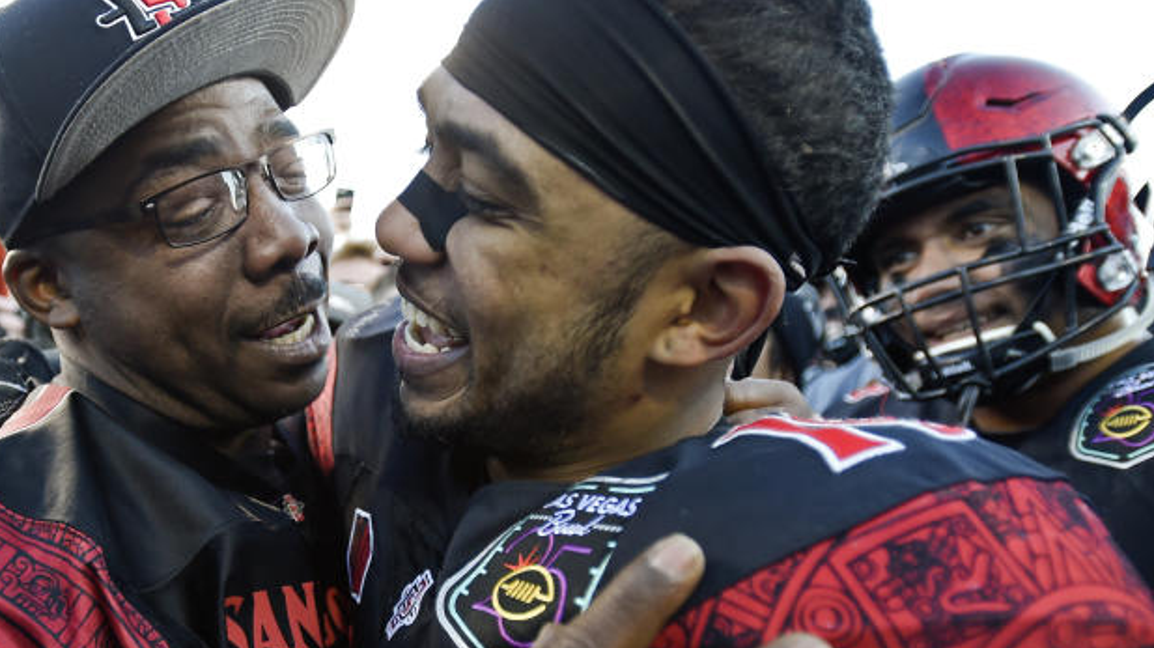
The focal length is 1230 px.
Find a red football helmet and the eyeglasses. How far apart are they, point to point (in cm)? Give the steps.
Red football helmet: at (1020, 267), depth ≈ 93.6 cm
Eyeglasses: at (230, 191), depth ≈ 70.3 cm
Gap across the image ≈ 56.7 cm
Depth gap = 93.6 - 70.3 = 23.3 cm
Straight-line distance = √(gap across the image² + depth gap²) = √(56.7² + 23.3²) = 61.3 cm
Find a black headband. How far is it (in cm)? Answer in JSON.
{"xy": [628, 107], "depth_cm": 57.0}
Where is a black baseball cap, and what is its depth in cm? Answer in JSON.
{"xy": [126, 66], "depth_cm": 64.0}
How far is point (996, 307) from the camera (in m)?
0.95
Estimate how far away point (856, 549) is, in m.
0.45
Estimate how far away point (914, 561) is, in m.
0.44
